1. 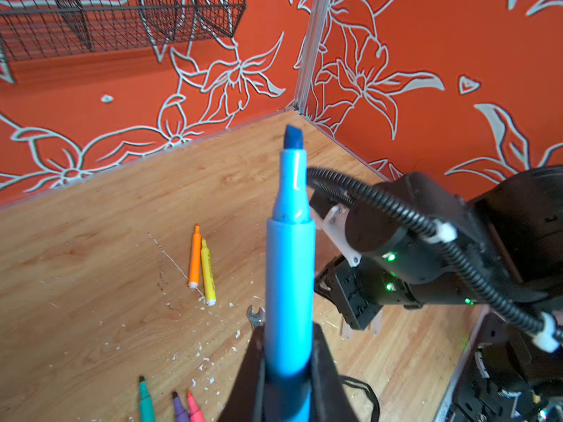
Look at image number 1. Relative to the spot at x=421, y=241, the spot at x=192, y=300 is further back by 24.9 centimeters.
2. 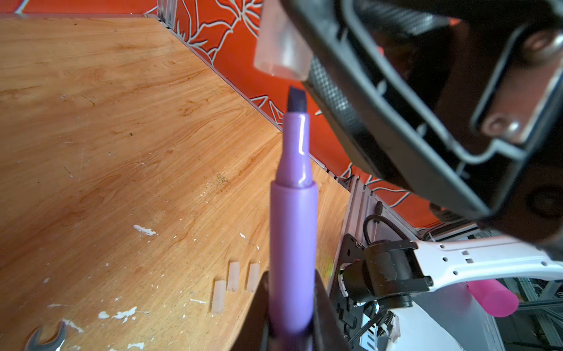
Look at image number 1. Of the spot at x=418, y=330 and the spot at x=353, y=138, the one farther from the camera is the spot at x=353, y=138.
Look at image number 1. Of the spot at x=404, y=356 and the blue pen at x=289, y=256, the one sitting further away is the spot at x=404, y=356.
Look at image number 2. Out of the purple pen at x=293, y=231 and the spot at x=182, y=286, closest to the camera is the purple pen at x=293, y=231.
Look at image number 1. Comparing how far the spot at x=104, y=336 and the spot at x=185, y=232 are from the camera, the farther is the spot at x=185, y=232.
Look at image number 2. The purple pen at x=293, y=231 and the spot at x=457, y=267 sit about 34.2 centimeters from each other.
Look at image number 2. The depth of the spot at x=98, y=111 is 32.5 centimeters.
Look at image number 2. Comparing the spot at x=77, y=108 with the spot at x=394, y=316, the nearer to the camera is the spot at x=77, y=108.
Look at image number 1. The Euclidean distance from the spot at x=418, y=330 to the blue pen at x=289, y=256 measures 47.4 centimeters.
